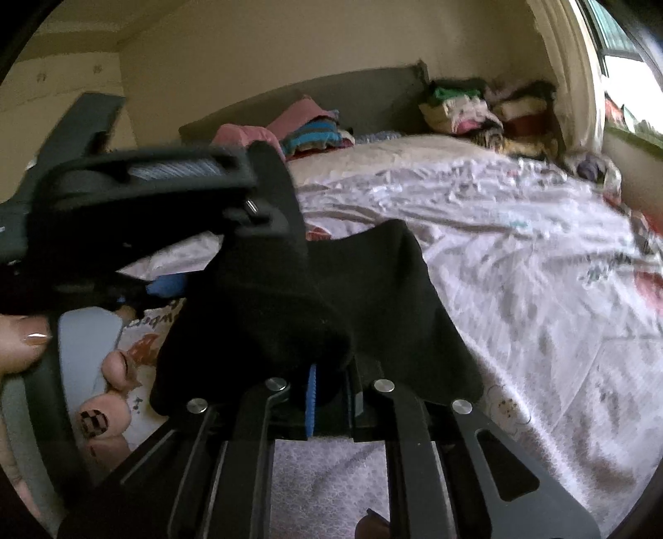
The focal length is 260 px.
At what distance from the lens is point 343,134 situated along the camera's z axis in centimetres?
152.1

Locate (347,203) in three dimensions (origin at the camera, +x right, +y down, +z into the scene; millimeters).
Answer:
(33, -123, 447)

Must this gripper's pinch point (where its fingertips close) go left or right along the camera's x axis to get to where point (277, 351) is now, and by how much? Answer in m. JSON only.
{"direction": "left", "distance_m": 0.021}

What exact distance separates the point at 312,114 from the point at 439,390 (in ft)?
5.615

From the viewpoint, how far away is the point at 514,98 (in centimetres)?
102.4

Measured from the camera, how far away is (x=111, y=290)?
0.076m

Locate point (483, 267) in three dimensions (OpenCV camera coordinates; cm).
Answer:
(15.2, -0.5, 22.0)

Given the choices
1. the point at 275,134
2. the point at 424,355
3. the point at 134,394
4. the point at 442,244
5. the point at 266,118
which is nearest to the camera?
the point at 424,355

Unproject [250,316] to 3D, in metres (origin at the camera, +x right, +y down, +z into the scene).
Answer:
(-0.031, 0.018, 0.097)

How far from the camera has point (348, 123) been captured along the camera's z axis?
1.657 meters

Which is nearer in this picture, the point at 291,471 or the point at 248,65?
the point at 291,471

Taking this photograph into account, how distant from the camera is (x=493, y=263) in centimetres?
21.9

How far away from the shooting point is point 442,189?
422mm

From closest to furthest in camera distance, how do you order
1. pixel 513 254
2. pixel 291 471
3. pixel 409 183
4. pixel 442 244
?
pixel 291 471
pixel 513 254
pixel 442 244
pixel 409 183

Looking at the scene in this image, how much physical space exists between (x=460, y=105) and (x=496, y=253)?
1.459 m

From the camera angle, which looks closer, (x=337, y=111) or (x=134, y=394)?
(x=134, y=394)

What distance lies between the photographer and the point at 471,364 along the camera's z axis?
0.123 metres

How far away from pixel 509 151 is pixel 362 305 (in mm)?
1570

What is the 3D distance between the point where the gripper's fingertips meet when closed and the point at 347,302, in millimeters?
63

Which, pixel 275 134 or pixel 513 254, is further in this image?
pixel 275 134

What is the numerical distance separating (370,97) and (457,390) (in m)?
2.010

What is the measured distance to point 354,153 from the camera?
1174 millimetres

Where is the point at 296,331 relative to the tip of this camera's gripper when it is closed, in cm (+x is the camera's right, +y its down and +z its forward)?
(-1.4, -1.3, -3.1)

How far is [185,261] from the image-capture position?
0.379 meters

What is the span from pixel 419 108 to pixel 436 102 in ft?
1.029

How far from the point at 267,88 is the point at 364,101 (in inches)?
33.03

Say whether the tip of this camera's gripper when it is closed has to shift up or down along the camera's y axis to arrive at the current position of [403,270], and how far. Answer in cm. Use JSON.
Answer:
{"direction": "up", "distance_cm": 3.8}
